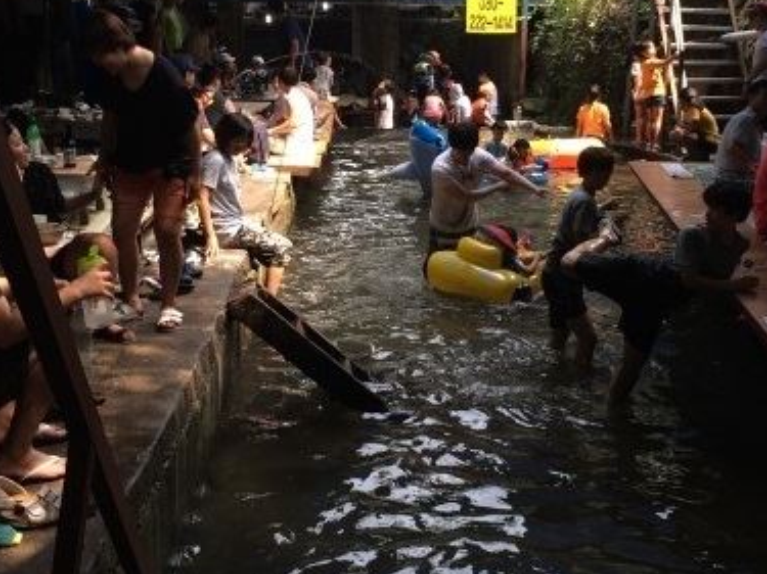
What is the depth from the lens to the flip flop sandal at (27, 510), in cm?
388.9
